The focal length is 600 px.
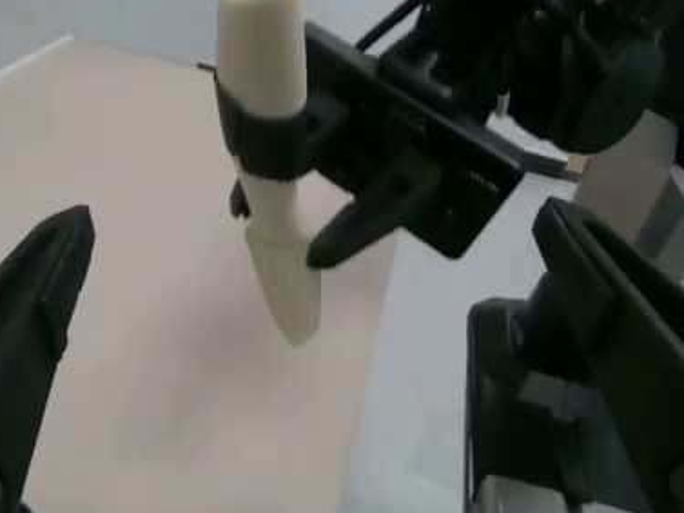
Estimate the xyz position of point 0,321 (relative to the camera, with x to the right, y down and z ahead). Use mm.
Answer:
(-54, 10, 89)

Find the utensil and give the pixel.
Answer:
(262, 49)

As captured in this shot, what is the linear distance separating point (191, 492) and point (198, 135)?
0.552 meters

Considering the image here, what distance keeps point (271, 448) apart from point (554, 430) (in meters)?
0.220

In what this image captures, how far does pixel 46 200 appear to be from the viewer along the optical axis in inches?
23.94

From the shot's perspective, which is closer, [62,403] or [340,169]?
[340,169]

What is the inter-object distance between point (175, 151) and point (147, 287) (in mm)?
287

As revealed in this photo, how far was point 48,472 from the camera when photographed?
1.239ft

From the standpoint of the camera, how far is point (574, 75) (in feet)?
0.948

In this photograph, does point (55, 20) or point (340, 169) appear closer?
point (340, 169)

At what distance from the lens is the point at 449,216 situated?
10.59 inches

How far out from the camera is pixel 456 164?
0.256 meters

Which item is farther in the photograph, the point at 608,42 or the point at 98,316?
the point at 98,316

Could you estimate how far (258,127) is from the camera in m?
0.212

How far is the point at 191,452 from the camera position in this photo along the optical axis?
1.380 feet

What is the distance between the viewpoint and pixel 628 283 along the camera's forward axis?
0.108 m

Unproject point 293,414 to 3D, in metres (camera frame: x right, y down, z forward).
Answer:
(-0.040, 0.126, 0.475)

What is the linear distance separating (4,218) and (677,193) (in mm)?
577
